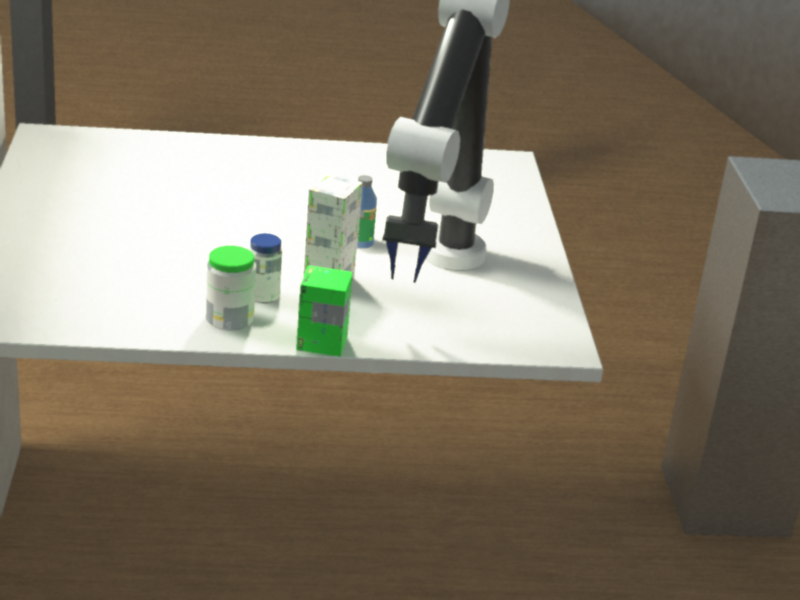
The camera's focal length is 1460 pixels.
**Question:** Tell me the distance from the viewpoint to the jar at (267, 266).
a. 4.4 meters
b. 2.6 meters
**Answer:** b

**Question:** How much distance separates the camera from the box at (324, 311)?
a. 4.9 meters
b. 2.5 meters
**Answer:** b

**Question:** Across, is the box at (324, 311) bigger than 0.2 meters?
a. No
b. Yes
**Answer:** a

